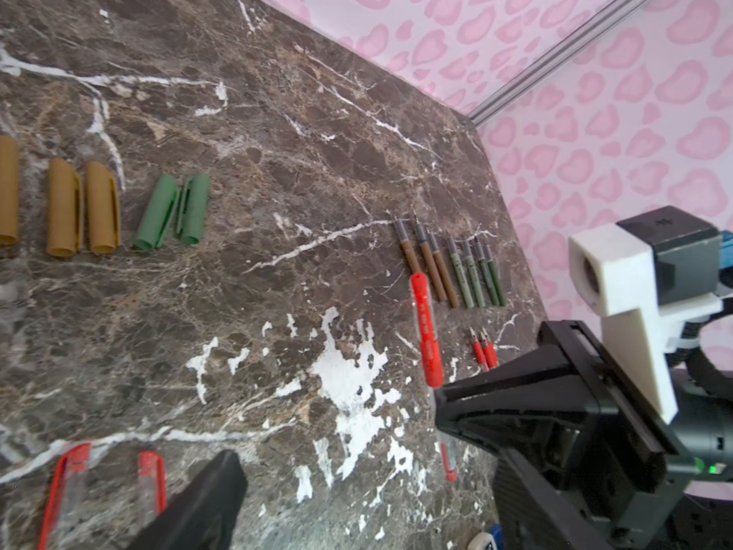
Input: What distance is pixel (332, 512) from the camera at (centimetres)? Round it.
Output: 27 centimeters.
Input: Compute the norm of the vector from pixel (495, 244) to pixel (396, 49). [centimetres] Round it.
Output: 39 centimeters.
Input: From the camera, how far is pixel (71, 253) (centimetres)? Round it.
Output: 21 centimeters.
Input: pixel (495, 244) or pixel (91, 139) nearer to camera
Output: Pixel (91, 139).
